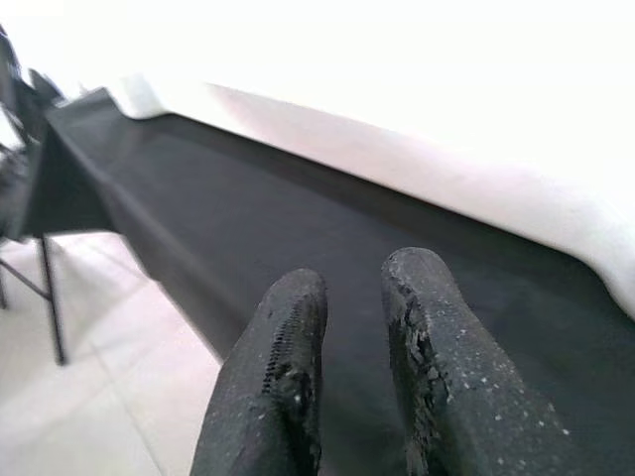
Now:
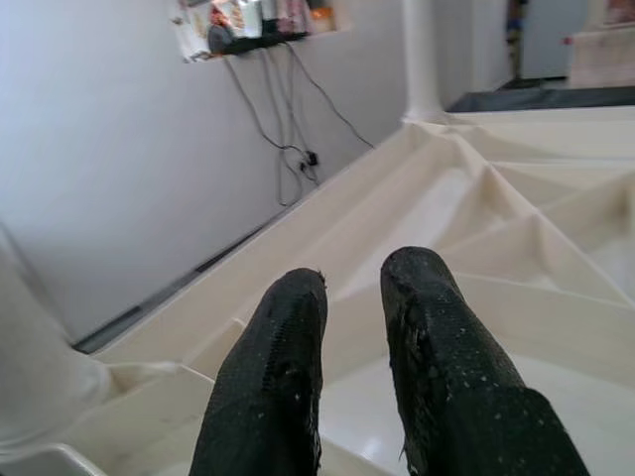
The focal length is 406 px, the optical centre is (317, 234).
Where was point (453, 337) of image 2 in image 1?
on the gripper
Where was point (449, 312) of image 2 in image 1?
on the gripper
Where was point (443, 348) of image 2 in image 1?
on the gripper
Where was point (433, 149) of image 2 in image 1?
out of view
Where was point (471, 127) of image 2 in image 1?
out of view
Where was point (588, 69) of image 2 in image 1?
out of view
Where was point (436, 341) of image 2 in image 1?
on the gripper
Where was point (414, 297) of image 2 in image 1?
on the gripper
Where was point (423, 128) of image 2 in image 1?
out of view
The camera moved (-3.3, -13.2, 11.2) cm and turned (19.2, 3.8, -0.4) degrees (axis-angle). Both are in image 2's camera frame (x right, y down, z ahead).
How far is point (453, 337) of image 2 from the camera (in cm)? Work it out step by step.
Match in image 1: it moves with the camera, so can't triangulate
Estimated depth ≈ 6.4 cm
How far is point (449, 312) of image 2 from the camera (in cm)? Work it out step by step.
Match in image 1: it moves with the camera, so can't triangulate
Estimated depth ≈ 6.8 cm
